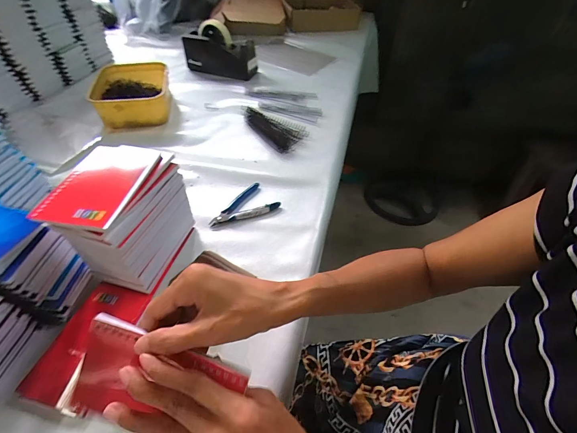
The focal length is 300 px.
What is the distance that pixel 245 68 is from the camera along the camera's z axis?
868mm

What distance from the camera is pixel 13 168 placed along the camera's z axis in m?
0.42

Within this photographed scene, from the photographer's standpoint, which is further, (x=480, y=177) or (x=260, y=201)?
(x=480, y=177)

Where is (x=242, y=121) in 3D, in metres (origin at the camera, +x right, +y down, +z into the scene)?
(-0.107, -0.219, 0.688)

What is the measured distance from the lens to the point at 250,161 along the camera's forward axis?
0.60m

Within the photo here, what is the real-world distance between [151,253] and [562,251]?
400 millimetres

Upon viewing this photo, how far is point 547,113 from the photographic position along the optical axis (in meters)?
1.49

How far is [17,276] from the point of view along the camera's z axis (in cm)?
31.3

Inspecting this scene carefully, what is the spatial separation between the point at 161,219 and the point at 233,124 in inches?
14.30

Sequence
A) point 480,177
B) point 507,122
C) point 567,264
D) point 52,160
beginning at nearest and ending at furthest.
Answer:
point 567,264
point 52,160
point 507,122
point 480,177

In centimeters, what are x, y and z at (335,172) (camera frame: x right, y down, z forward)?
(9.2, -8.7, 59.1)

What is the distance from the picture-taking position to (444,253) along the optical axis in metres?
0.33

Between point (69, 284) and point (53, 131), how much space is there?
1.880ft

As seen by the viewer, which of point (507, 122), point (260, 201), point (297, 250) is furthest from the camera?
point (507, 122)

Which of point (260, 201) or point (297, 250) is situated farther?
point (260, 201)

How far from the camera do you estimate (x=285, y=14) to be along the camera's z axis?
3.609 feet

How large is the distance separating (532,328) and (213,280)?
23.3 cm

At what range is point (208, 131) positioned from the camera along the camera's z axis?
2.193ft

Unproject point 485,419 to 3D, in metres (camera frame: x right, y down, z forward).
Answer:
(0.149, 0.154, 0.230)

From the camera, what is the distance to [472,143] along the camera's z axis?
5.080 feet

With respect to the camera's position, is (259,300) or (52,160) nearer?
(259,300)

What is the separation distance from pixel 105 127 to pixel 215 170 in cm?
29.7

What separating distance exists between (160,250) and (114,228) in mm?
94
